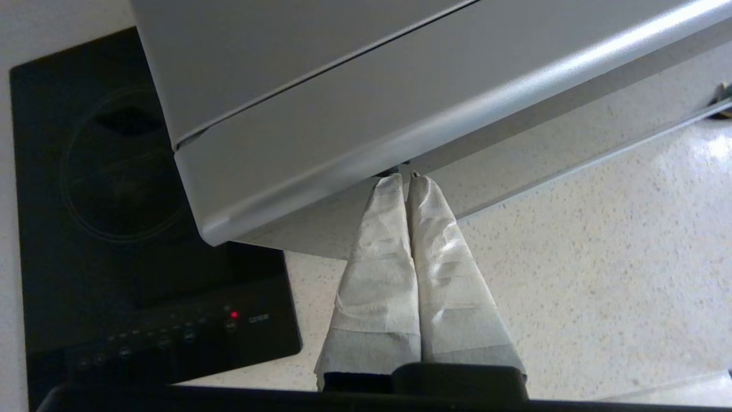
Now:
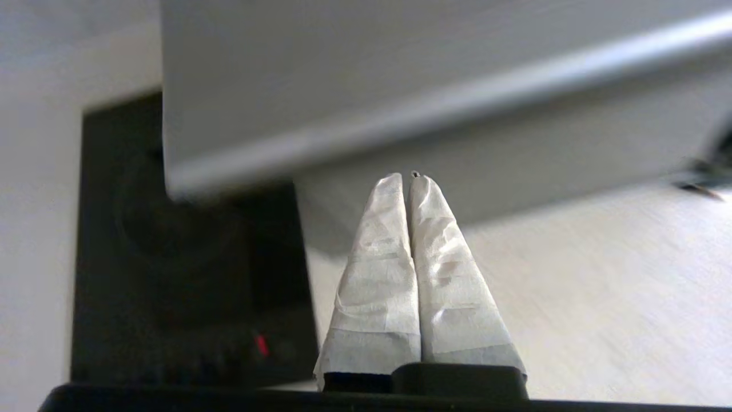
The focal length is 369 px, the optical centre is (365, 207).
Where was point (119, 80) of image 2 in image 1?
[48, 34]
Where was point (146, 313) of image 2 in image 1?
[108, 292]
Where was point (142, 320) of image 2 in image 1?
[104, 300]
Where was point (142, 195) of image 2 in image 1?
[91, 165]
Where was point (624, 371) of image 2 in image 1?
[610, 320]
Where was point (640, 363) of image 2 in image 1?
[625, 311]
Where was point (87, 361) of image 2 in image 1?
[48, 347]
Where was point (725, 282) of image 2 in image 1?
[710, 225]
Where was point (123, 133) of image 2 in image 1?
[60, 95]
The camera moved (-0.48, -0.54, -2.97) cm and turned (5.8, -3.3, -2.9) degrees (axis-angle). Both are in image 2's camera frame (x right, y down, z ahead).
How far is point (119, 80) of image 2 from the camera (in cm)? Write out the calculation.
Same point in image 1: (48, 34)
Lens distortion: small
Corrected for the turn = (48, 34) rotated by (-5.8, 3.3, 2.9) degrees = (102, 70)
Parallax in x = 102 - 119 = -17 px
Pixels from centre = 102 - 365 = -263 px
Depth = (focal length × move right - pixels from centre × move ahead) / parallax = (369 × (-0.48) - (-263) × (-2.97)) / (-17) = (-177.12 - 781.11) / (-17) = -958.23 / (-17) = 56.4 cm
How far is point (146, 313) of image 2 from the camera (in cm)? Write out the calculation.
Same point in image 1: (108, 292)
Lens distortion: small
Corrected for the turn = (108, 292) rotated by (-5.8, 3.3, 2.9) degrees = (127, 316)
Parallax in x = 127 - 146 = -19 px
Pixels from centre = 127 - 365 = -238 px
Depth = (focal length × move right - pixels from centre × move ahead) / parallax = (369 × (-0.48) - (-238) × (-2.97)) / (-19) = (-177.12 - 706.86) / (-19) = -883.98 / (-19) = 46.5 cm
